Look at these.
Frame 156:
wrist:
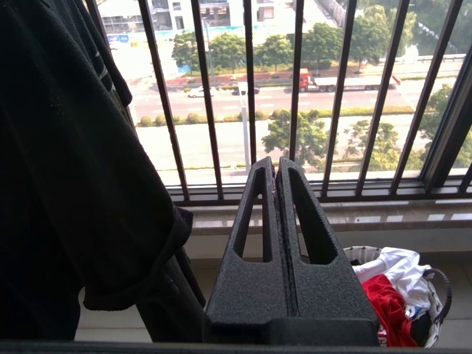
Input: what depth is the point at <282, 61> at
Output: 0.866m
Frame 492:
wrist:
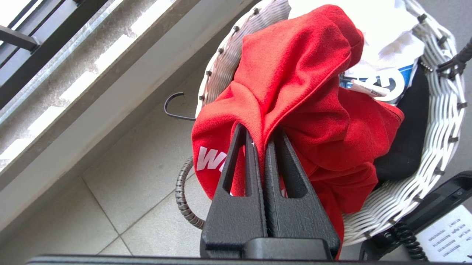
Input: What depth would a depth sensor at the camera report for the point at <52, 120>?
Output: 0.503m
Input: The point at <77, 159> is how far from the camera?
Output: 0.689m
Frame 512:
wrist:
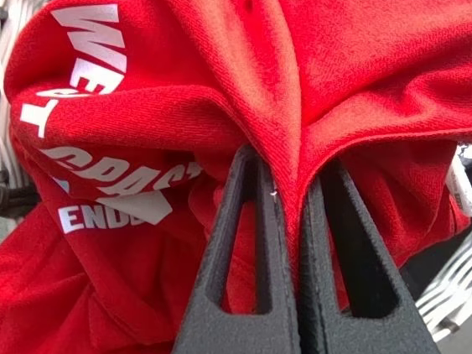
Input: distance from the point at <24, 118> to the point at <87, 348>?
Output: 0.111m
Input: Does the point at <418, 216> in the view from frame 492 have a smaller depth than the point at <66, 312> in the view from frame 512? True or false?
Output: false
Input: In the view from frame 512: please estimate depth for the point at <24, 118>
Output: 0.178m
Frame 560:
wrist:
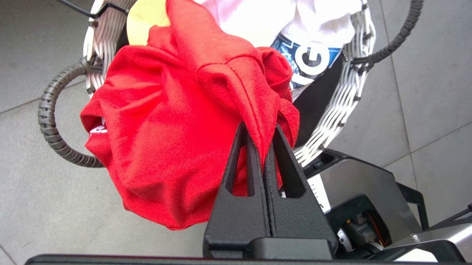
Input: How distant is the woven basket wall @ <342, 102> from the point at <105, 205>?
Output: 0.633m
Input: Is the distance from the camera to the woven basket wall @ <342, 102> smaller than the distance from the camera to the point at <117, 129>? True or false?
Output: false
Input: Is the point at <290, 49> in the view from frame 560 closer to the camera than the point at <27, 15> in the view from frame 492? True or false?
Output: true
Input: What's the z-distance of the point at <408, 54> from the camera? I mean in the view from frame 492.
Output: 0.306m
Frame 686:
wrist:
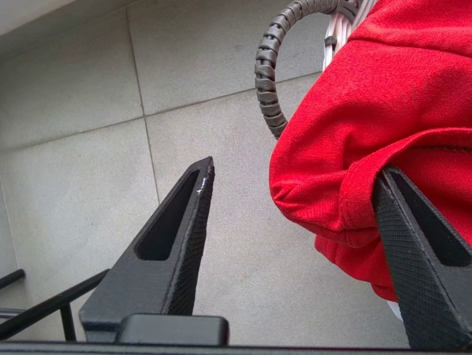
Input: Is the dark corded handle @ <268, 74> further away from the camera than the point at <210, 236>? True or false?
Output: false
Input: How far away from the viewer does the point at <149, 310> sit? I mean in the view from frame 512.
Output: 0.221m
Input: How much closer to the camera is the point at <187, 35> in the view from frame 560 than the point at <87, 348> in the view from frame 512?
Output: 0.058m
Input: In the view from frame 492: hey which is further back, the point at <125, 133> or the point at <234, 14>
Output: the point at <125, 133>
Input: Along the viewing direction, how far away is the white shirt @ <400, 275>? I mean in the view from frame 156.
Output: 0.862m
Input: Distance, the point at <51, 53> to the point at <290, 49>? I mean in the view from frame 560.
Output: 0.546m
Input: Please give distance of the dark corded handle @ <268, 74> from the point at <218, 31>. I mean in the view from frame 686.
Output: 0.503m
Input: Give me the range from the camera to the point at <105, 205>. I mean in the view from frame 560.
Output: 0.644m
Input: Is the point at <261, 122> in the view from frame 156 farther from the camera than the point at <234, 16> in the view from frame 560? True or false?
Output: true
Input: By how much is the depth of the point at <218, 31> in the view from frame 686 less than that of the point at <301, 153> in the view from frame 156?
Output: 0.451m
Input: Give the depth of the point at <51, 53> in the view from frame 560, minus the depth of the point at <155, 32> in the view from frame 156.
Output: -0.275m
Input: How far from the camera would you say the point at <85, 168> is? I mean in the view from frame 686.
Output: 0.846m
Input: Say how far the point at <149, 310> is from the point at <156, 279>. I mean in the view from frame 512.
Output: 0.013m
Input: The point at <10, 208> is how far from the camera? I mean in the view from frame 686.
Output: 1.001m
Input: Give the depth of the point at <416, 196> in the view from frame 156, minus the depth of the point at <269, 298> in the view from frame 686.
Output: 0.475m
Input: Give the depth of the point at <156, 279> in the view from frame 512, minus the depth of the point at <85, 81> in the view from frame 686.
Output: -0.581m
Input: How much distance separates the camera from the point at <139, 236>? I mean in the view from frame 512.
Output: 0.215m
